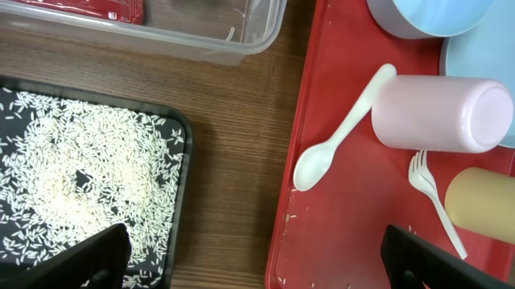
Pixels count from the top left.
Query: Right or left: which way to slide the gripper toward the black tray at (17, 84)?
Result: left
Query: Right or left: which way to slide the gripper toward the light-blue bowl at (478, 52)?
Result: right
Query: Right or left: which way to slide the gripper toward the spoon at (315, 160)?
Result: right
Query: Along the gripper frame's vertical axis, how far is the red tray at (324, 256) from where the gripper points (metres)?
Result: 0.159 metres down
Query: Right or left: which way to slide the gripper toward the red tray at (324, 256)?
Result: right
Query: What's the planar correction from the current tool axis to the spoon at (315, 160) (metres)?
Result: 0.059 metres right / 0.057 metres down
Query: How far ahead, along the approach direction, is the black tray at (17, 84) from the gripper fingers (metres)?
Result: about 0.142 metres
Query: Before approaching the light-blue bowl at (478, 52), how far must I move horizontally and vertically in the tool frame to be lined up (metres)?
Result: 0.245 metres right / 0.039 metres up
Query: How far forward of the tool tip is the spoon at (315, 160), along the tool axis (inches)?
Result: about 6.2 inches
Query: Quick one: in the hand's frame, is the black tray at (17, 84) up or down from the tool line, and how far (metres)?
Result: 0.024 metres up
